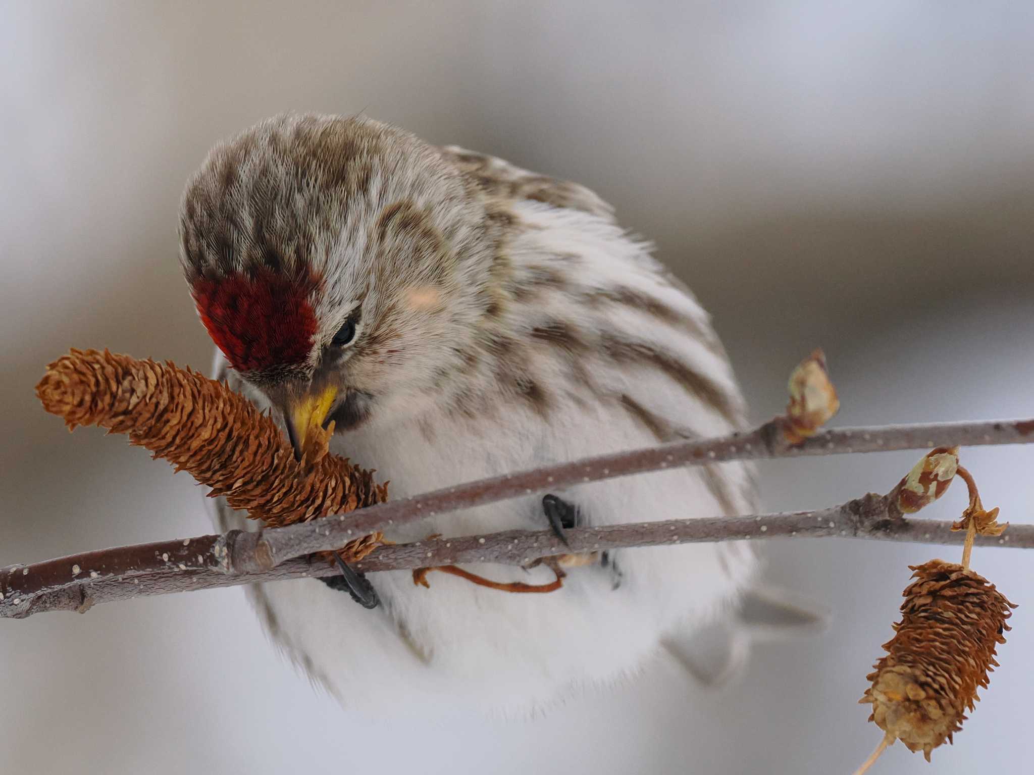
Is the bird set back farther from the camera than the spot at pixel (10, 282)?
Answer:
No
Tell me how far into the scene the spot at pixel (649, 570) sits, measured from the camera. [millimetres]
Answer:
142
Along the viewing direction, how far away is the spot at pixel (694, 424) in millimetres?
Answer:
138
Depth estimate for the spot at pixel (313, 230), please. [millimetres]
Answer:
119
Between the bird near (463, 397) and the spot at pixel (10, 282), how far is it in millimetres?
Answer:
70
